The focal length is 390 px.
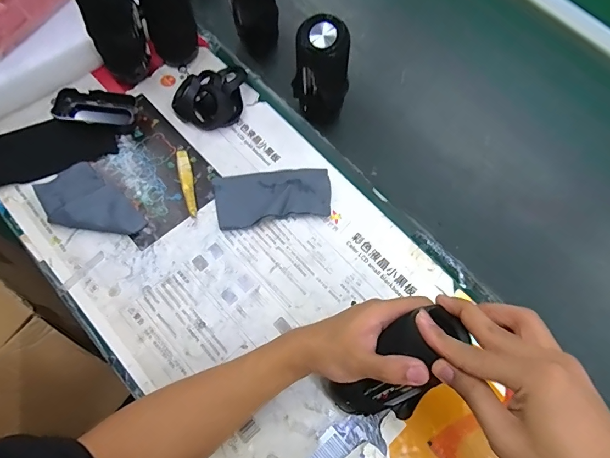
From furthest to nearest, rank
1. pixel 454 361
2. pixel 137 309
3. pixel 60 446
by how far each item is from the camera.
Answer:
pixel 137 309, pixel 60 446, pixel 454 361

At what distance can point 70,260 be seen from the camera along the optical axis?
1.630 ft

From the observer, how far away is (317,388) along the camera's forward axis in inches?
17.09

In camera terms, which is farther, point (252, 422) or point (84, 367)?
point (84, 367)

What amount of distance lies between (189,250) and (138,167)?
0.492ft

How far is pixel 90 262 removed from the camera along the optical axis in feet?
1.631

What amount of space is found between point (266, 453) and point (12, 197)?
0.467 m

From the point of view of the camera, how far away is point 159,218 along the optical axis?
0.526m

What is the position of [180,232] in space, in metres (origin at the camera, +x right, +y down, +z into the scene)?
(-0.164, 0.006, 0.518)

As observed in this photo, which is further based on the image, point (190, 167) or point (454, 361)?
point (190, 167)

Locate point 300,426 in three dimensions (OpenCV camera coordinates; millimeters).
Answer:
(-5, 221, 415)

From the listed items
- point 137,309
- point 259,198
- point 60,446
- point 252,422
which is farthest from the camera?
point 259,198

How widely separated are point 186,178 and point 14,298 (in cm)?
27.4

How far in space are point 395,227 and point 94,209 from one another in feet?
1.303

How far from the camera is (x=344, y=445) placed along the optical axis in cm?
41.1

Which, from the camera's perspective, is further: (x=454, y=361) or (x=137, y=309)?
(x=137, y=309)

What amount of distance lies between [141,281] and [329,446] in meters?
0.302

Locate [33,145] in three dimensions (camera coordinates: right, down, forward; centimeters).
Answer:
(-37.7, -11.3, 55.9)

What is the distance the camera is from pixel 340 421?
0.421 m

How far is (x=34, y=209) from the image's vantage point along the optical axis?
525 mm

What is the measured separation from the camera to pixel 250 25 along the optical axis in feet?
1.958

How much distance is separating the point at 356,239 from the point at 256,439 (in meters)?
0.271

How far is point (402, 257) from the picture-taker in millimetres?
506
